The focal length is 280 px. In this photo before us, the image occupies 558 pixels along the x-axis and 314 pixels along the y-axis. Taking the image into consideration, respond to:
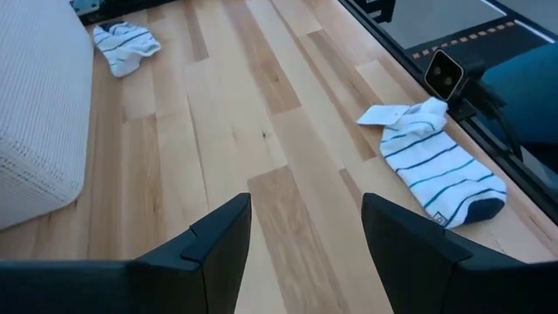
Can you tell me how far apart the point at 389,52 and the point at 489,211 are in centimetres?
23.8

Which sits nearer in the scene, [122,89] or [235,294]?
[235,294]

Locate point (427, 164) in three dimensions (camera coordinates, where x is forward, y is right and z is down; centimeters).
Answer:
(26.0, 13.5, 0.4)

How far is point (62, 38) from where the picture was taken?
35.6cm

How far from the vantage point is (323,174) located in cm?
27.7

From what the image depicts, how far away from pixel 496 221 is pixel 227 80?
1.074 feet

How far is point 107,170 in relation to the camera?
1.028 feet

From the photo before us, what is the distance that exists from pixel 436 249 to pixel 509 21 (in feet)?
7.110

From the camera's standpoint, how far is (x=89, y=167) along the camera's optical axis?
0.318 metres

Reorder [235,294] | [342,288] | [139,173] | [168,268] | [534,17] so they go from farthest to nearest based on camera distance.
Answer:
[534,17] > [139,173] > [342,288] > [235,294] > [168,268]

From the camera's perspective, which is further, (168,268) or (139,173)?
(139,173)

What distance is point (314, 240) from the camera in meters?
0.241

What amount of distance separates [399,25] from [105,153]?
1.848 metres

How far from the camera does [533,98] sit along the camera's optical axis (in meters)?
0.610

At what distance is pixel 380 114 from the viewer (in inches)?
11.71

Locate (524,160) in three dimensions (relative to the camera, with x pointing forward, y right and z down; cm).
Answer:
(25.9, 22.5, 0.0)

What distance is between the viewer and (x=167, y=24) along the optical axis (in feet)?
1.550
